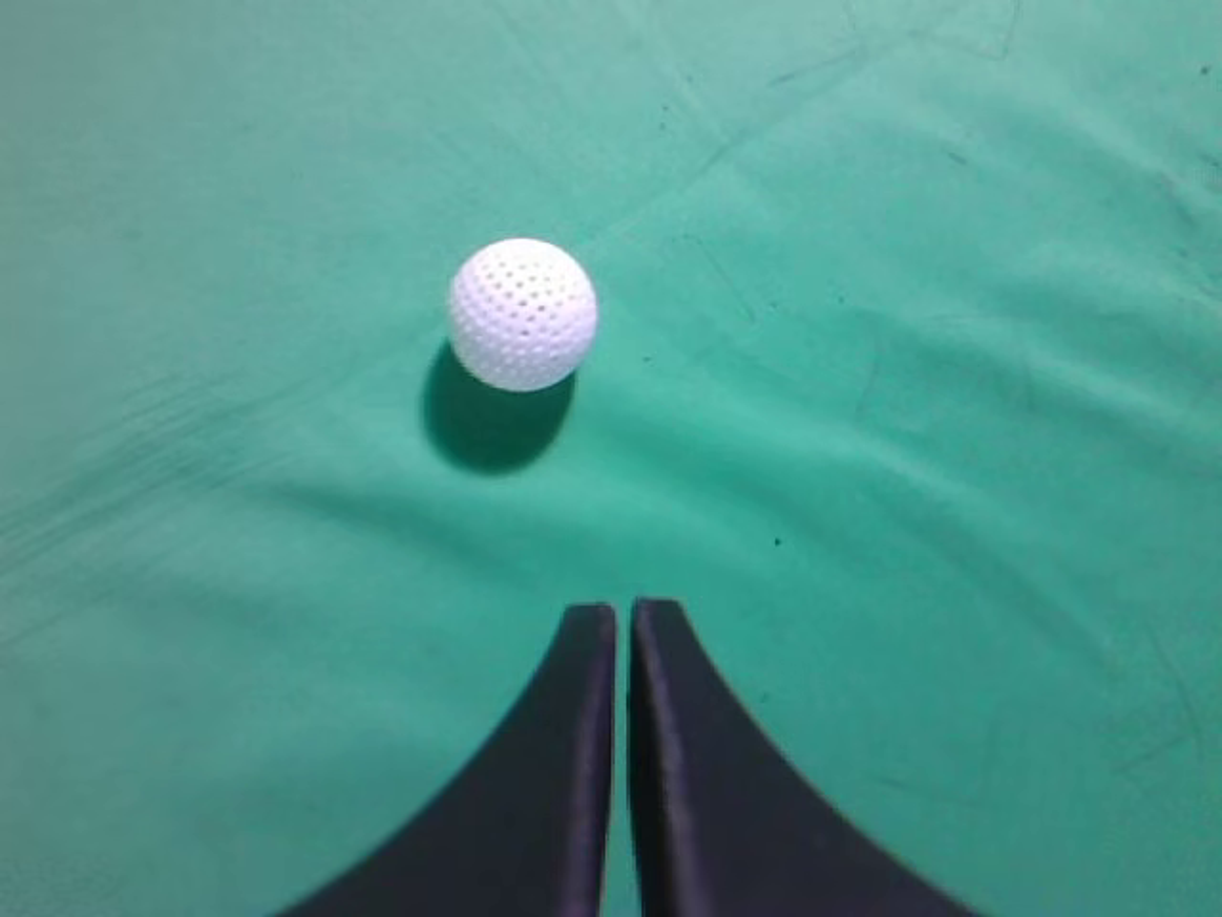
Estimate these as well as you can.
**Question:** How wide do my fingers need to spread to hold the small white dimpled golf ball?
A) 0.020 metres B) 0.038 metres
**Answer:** B

